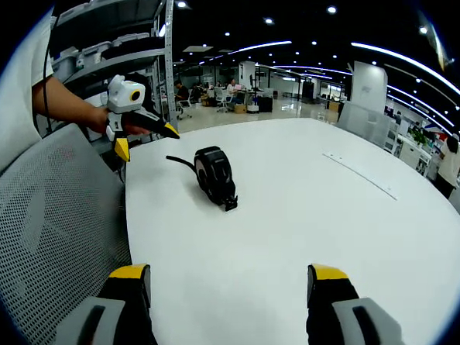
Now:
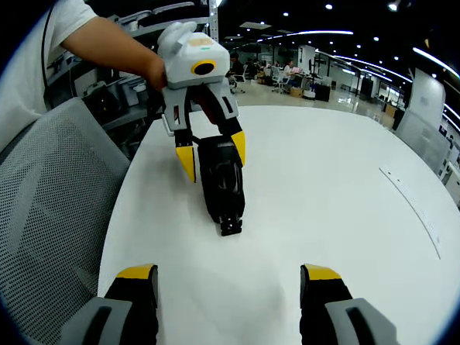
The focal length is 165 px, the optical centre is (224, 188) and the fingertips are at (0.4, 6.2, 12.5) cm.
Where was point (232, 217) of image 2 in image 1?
[229, 197]
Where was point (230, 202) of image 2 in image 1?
[225, 190]
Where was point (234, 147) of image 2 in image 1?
[222, 151]
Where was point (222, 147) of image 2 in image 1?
[208, 154]
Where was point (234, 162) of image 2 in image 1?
[225, 159]
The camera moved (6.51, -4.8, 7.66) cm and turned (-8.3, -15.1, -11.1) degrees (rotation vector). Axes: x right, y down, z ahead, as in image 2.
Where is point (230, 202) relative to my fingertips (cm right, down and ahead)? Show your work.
In image 1: (225, 190)
Lens distortion: small
Corrected for the turn = (225, 190) rotated by (8.3, 15.1, 11.1) degrees = (272, 170)
Shift in x = 272 - 230 = 42 px
Pixels from centre = 272 - 224 = 48 px
Depth = (focal length × move right - pixels from centre × move ahead) / shift = (165 × 6.51 - 48 × 7.66) / 42 = (1074.15 - 367.68) / 42 = 706.47 / 42 = 16.8 cm
Right of the camera = (x - centre x) × depth / focal length = (230 - 224) × 16.8 / 165 = 0.6 cm
Down from the camera = (y - centre y) × depth / focal length = (202 - 188) × 16.8 / 165 = 1.4 cm
Offset = (right, down, depth) - fingertips = (0.6, 1.4, 16.8) - (0.4, 6.2, 12.5) = (0.2, -4.8, 4.3) cm
Between the fingers? no
